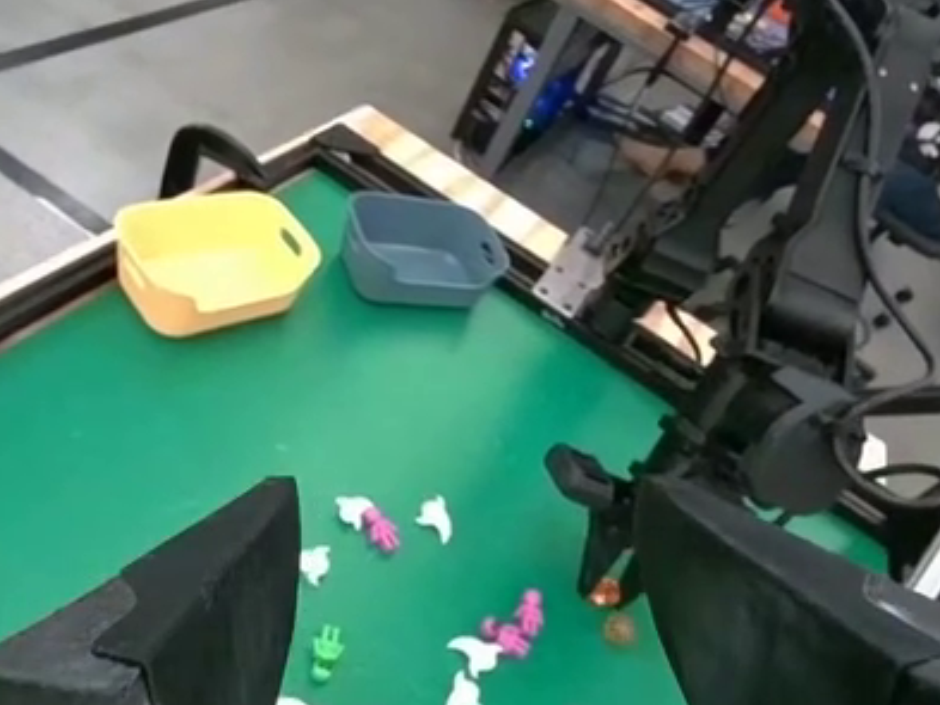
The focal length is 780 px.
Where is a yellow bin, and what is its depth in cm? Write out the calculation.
Location: (216, 252)
Edges: (118, 276), (317, 247)
Span in the image = √((317 − 118)² + (276 − 247)²) = 201 px
Actual span ≈ 17.0 cm
Depth = focal length × actual span ÷ span in the image = 780 × 17.0 ÷ 201 = 66.0 cm
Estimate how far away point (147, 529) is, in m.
0.505
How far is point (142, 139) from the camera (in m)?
2.372
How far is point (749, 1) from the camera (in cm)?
217.1
